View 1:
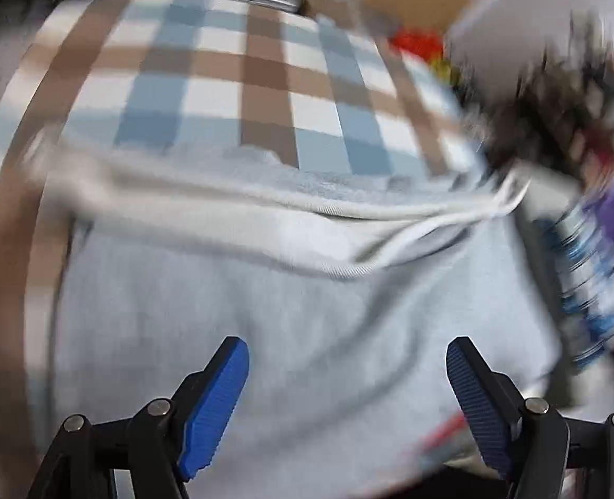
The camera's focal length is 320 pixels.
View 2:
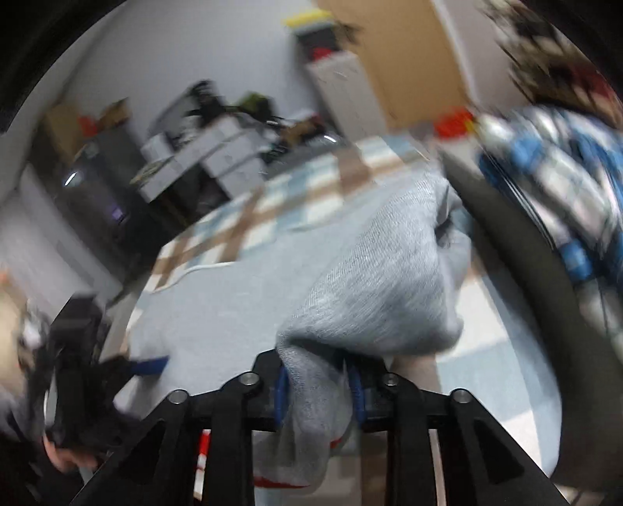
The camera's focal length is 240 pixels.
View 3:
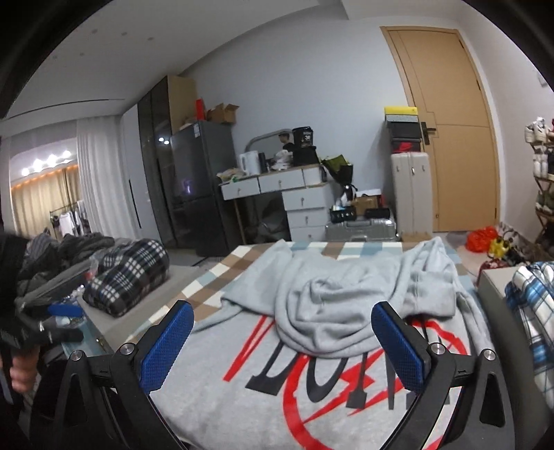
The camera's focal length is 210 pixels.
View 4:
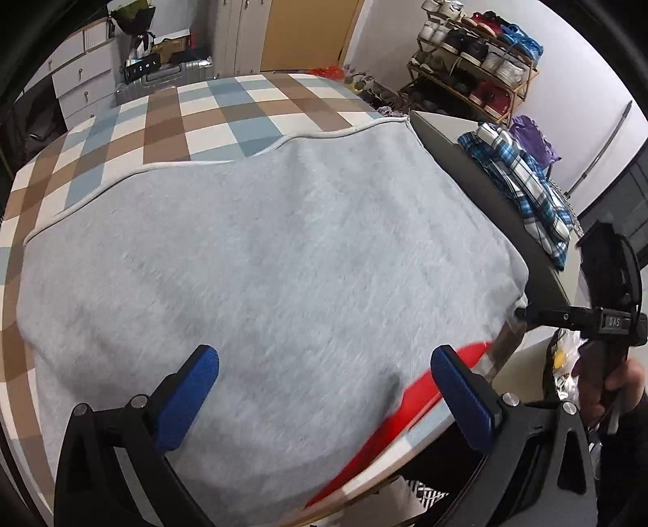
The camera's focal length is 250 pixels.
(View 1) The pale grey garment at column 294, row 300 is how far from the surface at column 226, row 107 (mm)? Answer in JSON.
{"result_mm": 197}
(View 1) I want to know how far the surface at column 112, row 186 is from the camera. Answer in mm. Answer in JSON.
{"result_mm": 202}
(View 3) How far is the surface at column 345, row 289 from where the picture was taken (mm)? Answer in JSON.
{"result_mm": 302}
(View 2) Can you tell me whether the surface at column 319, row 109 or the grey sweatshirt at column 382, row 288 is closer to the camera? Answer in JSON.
{"result": "grey sweatshirt at column 382, row 288"}
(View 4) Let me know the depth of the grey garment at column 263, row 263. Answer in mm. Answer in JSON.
{"result_mm": 162}
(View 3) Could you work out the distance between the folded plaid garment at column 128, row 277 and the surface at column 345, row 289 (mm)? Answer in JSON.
{"result_mm": 445}
